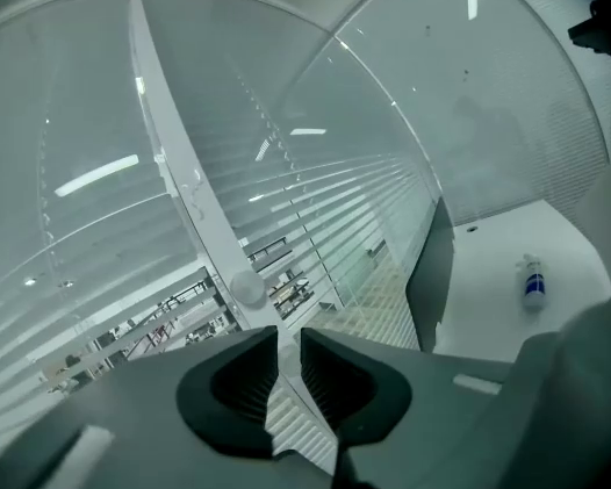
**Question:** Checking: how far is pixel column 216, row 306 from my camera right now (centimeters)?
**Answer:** about 14.8 cm

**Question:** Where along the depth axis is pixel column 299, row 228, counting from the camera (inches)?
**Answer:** about 9.6 in

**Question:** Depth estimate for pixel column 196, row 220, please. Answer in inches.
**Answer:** about 5.9 in

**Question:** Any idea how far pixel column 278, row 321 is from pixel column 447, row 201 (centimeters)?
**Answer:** about 120.4 cm

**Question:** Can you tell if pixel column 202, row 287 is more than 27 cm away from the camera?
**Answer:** no

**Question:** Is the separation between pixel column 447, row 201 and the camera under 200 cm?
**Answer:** yes

